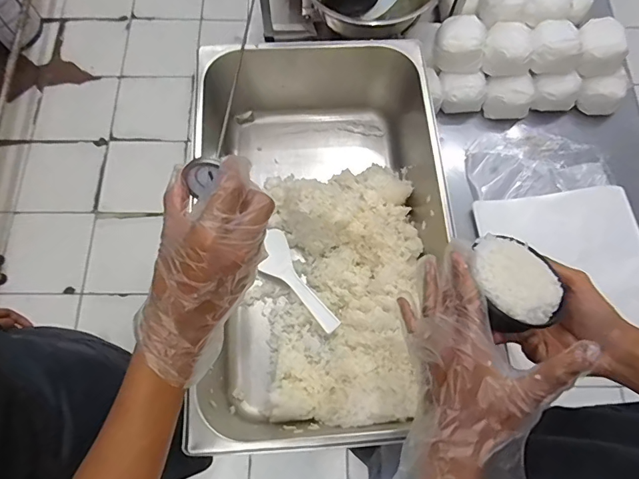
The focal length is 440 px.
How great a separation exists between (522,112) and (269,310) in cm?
53.7

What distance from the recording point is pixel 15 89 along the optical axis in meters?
1.867

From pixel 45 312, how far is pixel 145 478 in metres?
1.351

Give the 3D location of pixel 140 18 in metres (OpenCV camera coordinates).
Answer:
(-0.799, -0.987, 1.942)

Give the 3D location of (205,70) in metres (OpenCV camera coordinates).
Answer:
(-0.157, -0.233, 0.600)

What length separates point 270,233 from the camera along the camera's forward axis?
643 mm

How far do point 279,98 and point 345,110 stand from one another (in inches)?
4.49

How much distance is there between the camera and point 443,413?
0.342 m

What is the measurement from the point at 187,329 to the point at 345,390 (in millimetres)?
269

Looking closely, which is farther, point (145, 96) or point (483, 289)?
point (145, 96)

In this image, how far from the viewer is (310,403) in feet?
1.827

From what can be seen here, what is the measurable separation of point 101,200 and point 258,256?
1.494 m

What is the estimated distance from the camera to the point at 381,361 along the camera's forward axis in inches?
22.24

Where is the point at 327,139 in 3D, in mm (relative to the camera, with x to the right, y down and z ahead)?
(13, -174, 752)

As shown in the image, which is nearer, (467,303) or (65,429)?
(467,303)

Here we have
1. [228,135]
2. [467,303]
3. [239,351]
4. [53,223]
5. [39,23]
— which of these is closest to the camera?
[467,303]

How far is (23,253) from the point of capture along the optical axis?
1592 millimetres

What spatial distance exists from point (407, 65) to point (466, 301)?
40.6 centimetres

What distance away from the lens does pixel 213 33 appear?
1.922 meters

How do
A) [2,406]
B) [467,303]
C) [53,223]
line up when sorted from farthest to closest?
1. [53,223]
2. [2,406]
3. [467,303]

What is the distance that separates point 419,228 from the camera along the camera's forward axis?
2.058 feet

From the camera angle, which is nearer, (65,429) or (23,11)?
(65,429)

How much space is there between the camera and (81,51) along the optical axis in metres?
1.854
